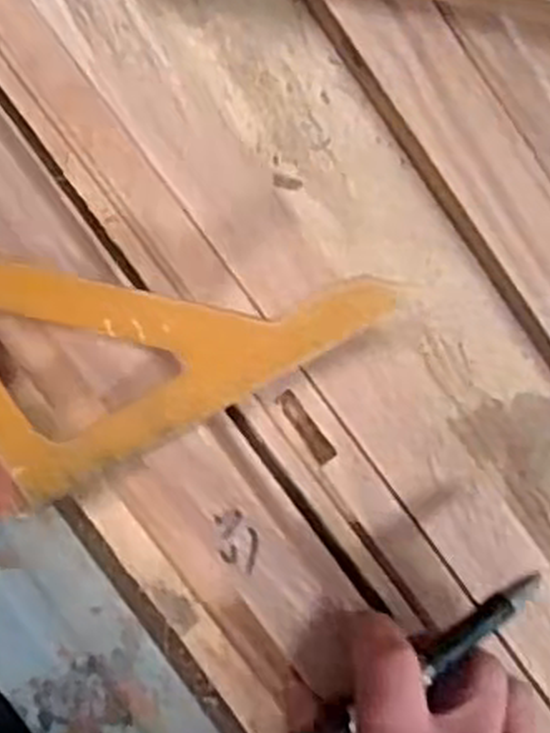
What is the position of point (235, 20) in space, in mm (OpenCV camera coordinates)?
(-18, -154, 407)

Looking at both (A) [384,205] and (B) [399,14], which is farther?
(A) [384,205]

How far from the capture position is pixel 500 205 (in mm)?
389

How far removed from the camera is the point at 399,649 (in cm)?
35.5

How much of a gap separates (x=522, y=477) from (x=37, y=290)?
0.25m

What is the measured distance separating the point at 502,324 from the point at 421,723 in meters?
0.18

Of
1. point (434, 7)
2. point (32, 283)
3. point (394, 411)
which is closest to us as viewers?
point (32, 283)

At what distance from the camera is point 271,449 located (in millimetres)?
408

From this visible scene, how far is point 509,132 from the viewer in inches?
15.13

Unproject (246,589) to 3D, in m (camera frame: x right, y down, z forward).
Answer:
(-0.012, 0.088, 0.378)

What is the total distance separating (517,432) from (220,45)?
0.23m

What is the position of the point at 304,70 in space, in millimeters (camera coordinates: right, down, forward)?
(13, -133, 414)

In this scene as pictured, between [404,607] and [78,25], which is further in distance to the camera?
[404,607]

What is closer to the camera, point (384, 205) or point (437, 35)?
point (437, 35)

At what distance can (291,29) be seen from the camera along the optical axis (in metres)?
0.41

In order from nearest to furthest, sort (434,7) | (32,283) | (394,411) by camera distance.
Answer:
(32,283)
(434,7)
(394,411)

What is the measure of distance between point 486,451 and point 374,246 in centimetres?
11.1

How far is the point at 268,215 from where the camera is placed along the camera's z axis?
39.5 centimetres

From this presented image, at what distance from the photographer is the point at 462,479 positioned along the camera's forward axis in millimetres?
417

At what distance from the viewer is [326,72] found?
0.41 m

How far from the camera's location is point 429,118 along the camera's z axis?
379 mm

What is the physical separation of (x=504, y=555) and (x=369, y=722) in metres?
0.11

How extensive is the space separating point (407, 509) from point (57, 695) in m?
0.21
